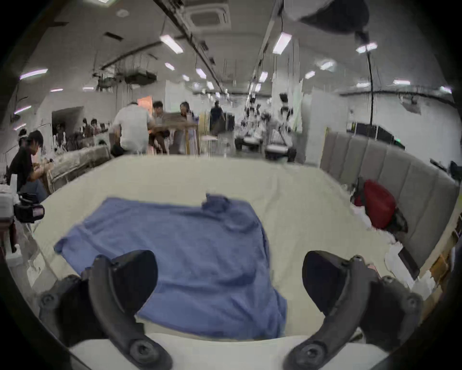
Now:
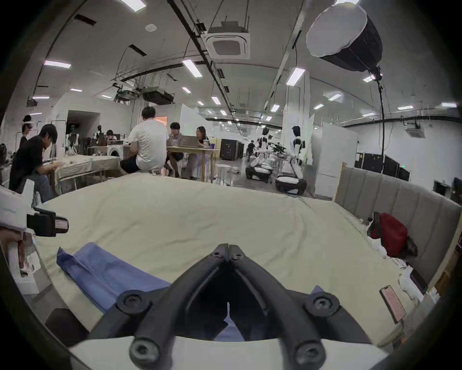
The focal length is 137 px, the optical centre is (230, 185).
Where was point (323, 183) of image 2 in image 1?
[313, 151]
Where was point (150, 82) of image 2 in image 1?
[131, 64]
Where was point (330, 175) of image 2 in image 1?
[319, 142]
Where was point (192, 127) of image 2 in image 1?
[178, 103]
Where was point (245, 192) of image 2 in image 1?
[224, 160]
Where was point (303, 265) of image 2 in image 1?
[266, 229]
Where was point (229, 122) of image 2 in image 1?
[217, 94]
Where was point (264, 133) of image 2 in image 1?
[251, 102]
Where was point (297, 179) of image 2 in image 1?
[286, 147]
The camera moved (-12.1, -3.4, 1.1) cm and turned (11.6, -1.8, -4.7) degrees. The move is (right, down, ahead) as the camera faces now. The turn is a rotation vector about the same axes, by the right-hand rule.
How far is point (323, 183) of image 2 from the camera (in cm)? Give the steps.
Match in image 1: (313, 151)
Lens distortion: too large to triangulate
Depth by eye ~ 268.0 cm
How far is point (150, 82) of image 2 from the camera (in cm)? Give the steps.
Match in image 1: (131, 64)
Lens distortion: too large to triangulate
Depth by eye ~ 529.0 cm
